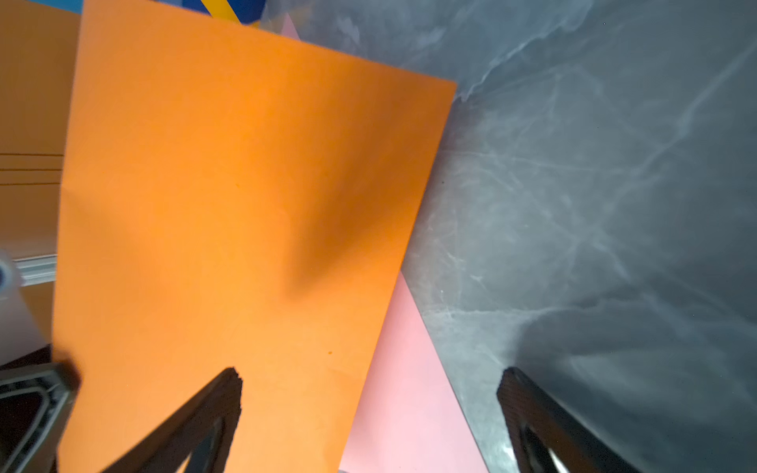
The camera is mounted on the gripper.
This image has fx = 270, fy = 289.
Ignoring sideways offset, the orange sheet seen at <245, 184> is ahead of the fingertips along the gripper's axis by 0.054 m.
I need to move sideways to line up with the orange sheet seen at <245, 184>, and the move is 0.058 m left.
